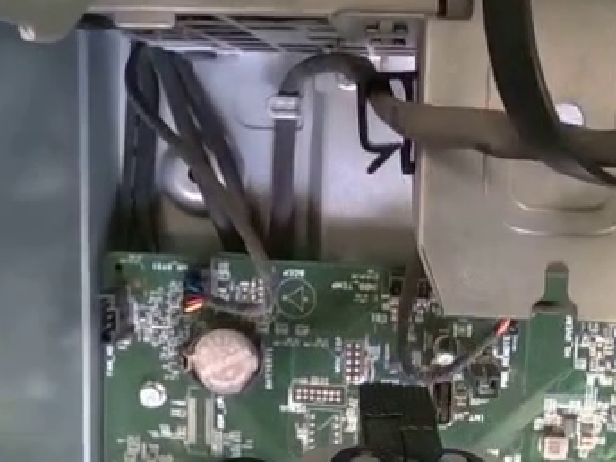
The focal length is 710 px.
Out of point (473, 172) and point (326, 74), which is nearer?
point (473, 172)

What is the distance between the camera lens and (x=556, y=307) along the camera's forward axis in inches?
4.89

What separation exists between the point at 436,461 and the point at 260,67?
0.460 ft

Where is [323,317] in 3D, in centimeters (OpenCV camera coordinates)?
(0.5, 2.6, 21.5)

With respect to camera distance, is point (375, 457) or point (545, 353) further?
point (545, 353)

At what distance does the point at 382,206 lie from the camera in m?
0.222

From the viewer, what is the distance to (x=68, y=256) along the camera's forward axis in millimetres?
205

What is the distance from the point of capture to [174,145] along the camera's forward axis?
0.708 feet

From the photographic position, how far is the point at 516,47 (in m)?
0.084

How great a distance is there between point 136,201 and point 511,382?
5.07 inches

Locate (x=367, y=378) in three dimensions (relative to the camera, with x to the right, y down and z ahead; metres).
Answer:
(0.018, 0.045, 0.216)

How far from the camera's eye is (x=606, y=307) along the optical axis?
0.123 metres

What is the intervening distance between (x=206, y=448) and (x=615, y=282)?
146 mm

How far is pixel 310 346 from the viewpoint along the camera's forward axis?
21.7 cm

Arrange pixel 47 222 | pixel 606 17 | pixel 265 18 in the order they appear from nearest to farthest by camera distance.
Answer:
pixel 606 17 → pixel 265 18 → pixel 47 222

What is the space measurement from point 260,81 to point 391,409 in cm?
11.7

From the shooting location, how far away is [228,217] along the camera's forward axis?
223 millimetres
